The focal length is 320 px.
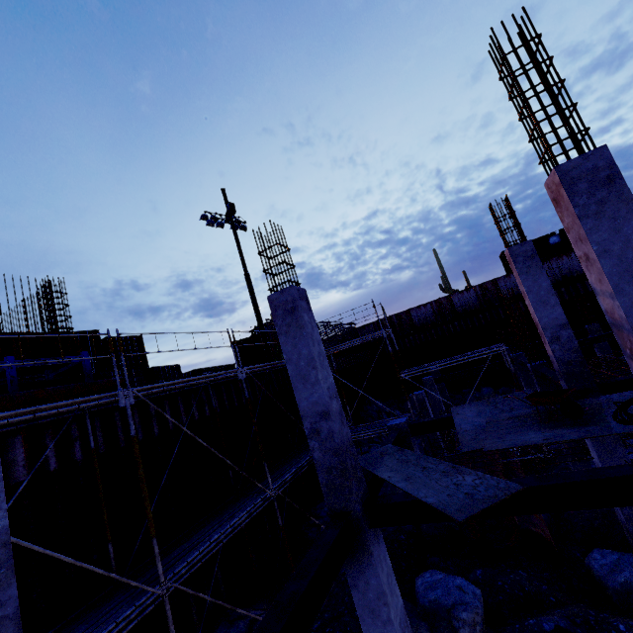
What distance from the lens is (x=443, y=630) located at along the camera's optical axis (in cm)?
683

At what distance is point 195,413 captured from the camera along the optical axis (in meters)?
10.3

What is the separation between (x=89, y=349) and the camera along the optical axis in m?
17.8

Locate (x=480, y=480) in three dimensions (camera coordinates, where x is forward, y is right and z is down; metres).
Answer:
(5.09, 2.63, 2.63)

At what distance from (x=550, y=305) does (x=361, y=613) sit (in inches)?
326

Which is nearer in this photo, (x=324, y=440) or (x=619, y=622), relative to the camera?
(x=324, y=440)

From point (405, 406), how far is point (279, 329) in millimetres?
23463

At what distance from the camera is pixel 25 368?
35.8 feet

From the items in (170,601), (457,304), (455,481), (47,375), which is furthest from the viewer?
(457,304)

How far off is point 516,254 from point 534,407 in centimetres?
414

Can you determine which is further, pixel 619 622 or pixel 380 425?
pixel 380 425

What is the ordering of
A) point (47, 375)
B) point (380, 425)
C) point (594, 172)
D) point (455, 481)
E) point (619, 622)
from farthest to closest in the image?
point (380, 425)
point (47, 375)
point (619, 622)
point (455, 481)
point (594, 172)

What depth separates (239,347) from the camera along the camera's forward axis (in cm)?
2216

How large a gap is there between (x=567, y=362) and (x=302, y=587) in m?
8.35

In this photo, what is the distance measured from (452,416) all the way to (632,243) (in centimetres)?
690

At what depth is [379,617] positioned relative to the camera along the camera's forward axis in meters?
5.22

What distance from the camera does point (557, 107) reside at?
14.7 feet

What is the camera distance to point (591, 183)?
4.23 m

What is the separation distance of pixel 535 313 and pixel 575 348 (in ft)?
4.16

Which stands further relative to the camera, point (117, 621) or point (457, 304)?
point (457, 304)

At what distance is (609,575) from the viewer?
758 centimetres

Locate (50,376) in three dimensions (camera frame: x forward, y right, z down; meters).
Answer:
(10.88, -9.13, 2.06)

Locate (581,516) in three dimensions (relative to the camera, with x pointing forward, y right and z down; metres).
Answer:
(10.69, 8.93, 6.76)
